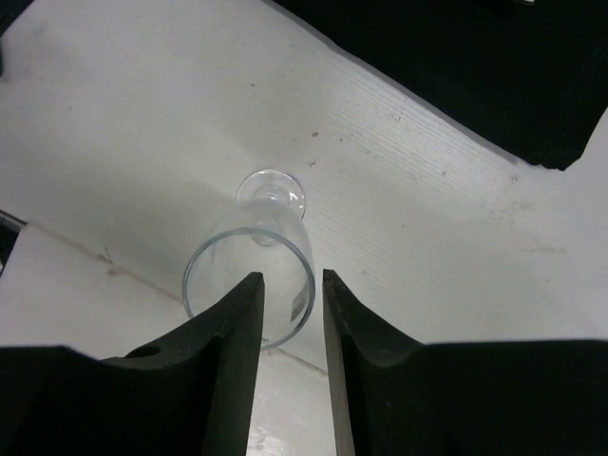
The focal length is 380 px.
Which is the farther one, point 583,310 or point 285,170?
point 583,310

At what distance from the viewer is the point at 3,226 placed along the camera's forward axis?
13.64 inches

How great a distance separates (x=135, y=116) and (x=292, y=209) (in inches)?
6.43

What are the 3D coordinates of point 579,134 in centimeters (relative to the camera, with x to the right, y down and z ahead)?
(25.2, -8.9, 34.3)

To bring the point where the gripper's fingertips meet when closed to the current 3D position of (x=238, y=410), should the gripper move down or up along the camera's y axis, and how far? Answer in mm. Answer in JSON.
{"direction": "down", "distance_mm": 27}

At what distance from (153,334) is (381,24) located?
0.361 m

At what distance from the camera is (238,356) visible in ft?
0.317

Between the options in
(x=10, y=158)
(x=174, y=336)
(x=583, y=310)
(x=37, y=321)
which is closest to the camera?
(x=174, y=336)

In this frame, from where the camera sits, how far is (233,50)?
32.5 cm

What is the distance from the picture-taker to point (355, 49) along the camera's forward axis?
1.065ft

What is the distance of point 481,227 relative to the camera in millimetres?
376

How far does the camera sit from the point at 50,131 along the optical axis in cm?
33.2

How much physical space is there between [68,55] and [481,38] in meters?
0.357

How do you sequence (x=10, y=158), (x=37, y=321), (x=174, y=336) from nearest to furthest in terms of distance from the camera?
(x=174, y=336), (x=10, y=158), (x=37, y=321)

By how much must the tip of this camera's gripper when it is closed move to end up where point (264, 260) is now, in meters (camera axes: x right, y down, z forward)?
(-0.035, 0.010, 0.219)

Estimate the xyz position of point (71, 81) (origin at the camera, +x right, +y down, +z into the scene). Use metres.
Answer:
(-0.204, -0.130, 0.323)

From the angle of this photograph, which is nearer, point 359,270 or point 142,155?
point 142,155

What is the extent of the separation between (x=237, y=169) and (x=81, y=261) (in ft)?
0.576

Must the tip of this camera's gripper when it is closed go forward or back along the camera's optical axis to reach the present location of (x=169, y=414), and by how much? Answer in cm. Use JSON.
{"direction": "back", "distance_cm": 9.4}

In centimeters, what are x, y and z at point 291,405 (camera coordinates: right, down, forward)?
(-1.6, 18.9, 40.5)

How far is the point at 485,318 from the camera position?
40.0 centimetres

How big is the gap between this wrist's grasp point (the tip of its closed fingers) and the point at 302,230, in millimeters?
215

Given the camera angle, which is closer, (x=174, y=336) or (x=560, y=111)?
(x=174, y=336)

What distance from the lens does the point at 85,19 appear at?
0.312 metres

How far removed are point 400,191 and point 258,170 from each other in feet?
0.449

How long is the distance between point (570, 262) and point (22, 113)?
550mm

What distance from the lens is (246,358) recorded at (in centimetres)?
10.8
